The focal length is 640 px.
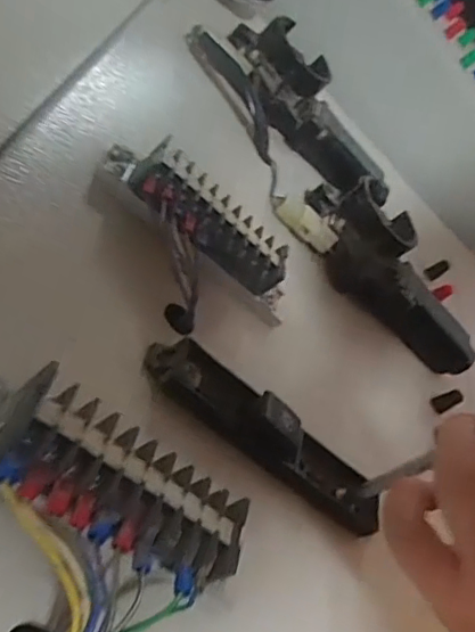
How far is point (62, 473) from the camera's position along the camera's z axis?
185mm

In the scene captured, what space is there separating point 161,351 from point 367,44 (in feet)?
1.47

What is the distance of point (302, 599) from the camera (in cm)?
26.2

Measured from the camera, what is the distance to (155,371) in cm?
26.6

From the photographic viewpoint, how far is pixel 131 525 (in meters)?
0.19

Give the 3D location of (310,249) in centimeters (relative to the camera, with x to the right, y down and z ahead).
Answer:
(4.9, -4.3, 42.7)

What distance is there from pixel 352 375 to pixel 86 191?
0.20 m

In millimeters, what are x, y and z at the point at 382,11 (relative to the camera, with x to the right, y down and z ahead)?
(131, -274, 599)

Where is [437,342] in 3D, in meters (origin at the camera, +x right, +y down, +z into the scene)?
(0.144, 0.019, 0.456)

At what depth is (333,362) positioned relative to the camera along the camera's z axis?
0.39 m

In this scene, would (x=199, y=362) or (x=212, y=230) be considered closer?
(x=199, y=362)

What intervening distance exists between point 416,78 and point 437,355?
0.32 m

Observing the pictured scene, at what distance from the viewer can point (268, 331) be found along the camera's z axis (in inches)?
13.78

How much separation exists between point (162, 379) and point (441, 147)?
51.3 centimetres

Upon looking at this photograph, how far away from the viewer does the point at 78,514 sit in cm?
18.3

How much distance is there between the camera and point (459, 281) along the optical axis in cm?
69.2

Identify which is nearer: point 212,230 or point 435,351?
point 212,230

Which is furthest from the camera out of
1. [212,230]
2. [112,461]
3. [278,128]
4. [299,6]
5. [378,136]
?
[378,136]

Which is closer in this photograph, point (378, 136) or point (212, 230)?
point (212, 230)

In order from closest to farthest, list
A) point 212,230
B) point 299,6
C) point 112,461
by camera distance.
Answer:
point 112,461 < point 212,230 < point 299,6

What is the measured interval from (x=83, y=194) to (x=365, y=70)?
0.40 m

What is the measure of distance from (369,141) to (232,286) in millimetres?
369

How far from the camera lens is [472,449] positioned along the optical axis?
0.22 metres
